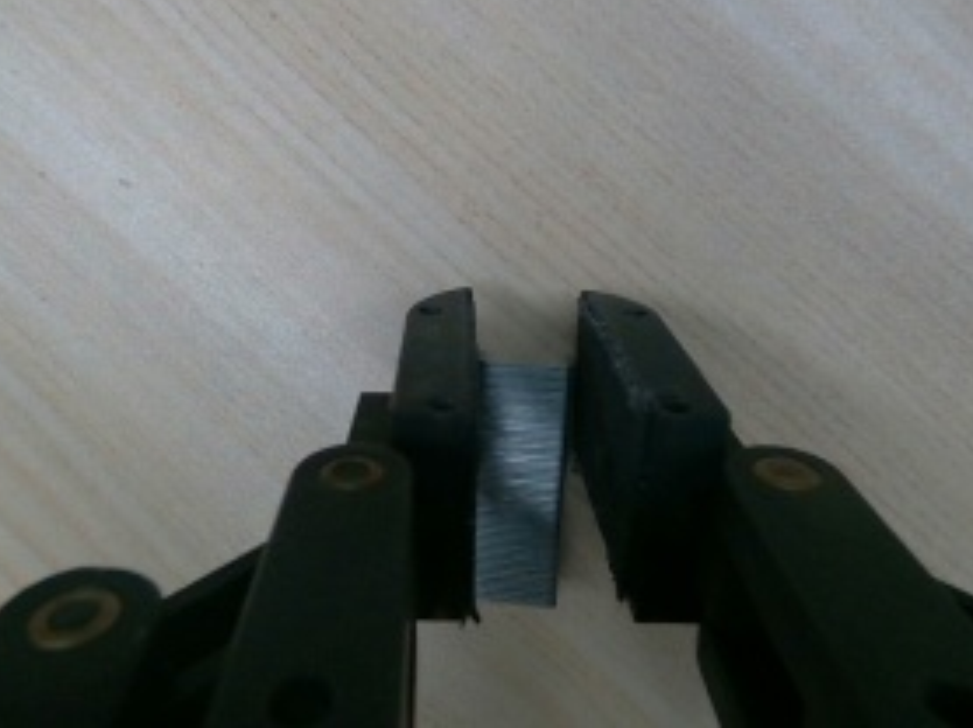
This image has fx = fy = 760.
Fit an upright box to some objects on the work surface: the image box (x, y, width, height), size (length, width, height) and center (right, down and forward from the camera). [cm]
black plastic object: [570, 294, 168, 329]; [3.7, 1.7, 2.7]; [1.9, 1.1, 9.9] cm

